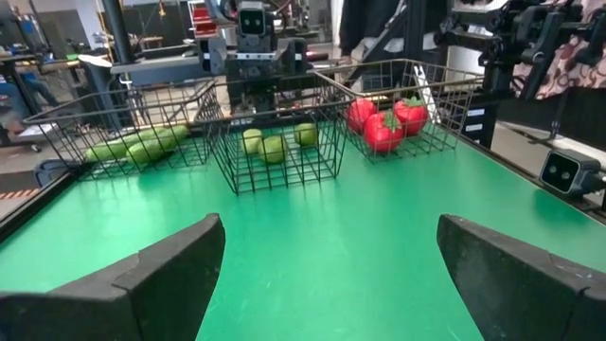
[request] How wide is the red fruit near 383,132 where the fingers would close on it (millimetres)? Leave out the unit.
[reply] 68
